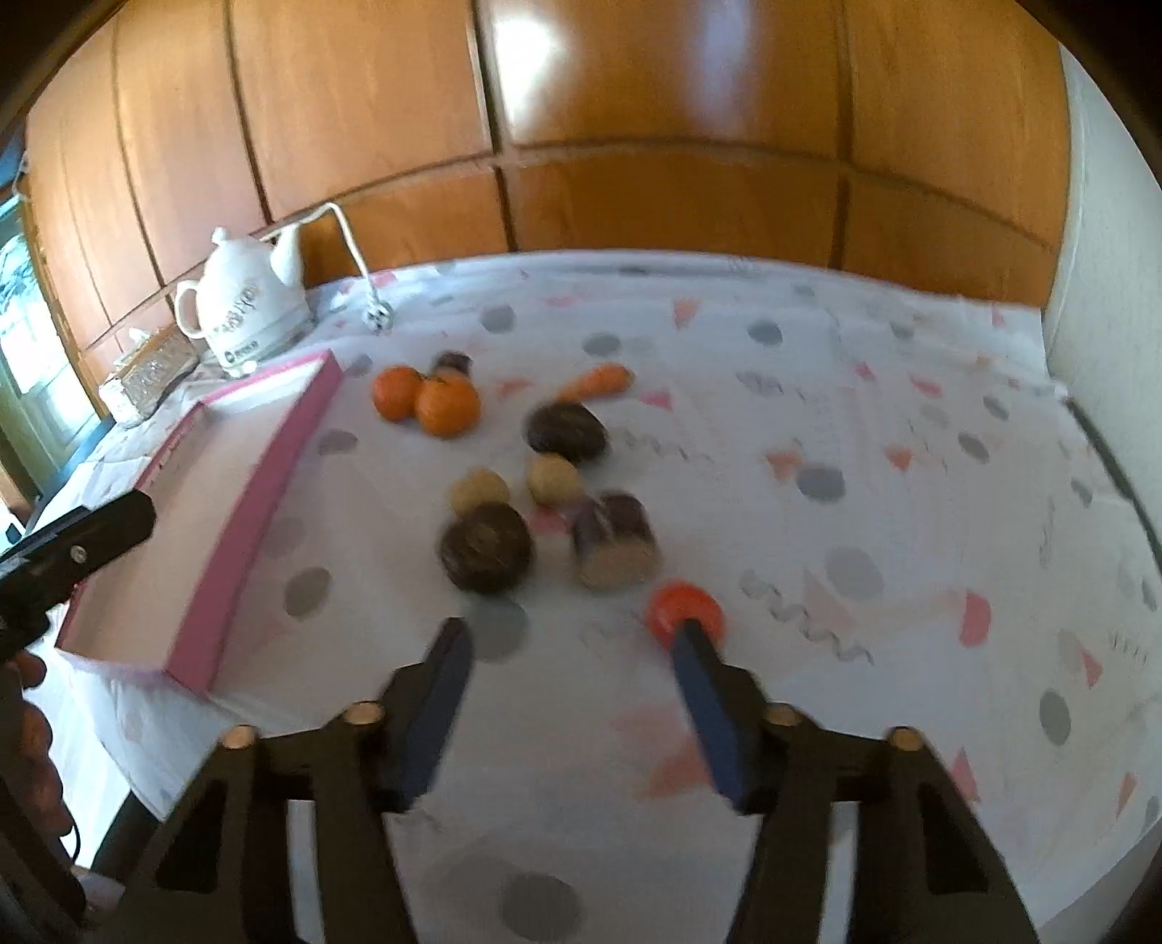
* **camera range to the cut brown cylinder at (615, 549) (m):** 0.17
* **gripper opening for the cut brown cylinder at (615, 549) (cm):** 3
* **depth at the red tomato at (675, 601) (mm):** 158
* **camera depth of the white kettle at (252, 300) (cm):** 38
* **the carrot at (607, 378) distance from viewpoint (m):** 0.29
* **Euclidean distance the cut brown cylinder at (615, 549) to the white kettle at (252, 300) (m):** 0.52
